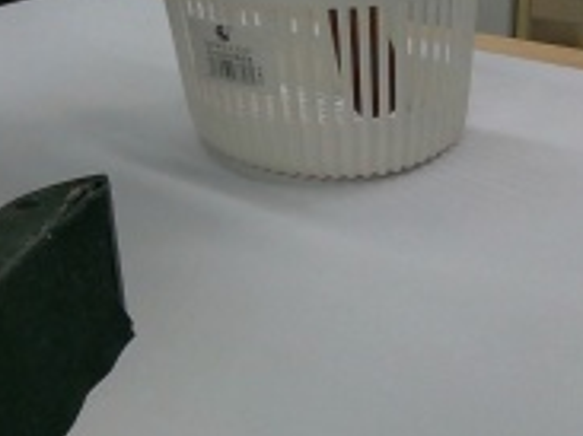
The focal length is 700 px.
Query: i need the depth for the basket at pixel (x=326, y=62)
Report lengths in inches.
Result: About 11.1 inches
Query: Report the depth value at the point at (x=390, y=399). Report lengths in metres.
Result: About 0.206 metres
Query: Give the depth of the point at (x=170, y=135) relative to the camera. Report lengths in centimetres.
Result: About 37.7 centimetres
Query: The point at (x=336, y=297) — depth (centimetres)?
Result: About 24.8 centimetres
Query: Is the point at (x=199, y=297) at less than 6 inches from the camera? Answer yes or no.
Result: No
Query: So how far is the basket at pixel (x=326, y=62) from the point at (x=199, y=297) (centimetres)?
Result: About 10.6 centimetres
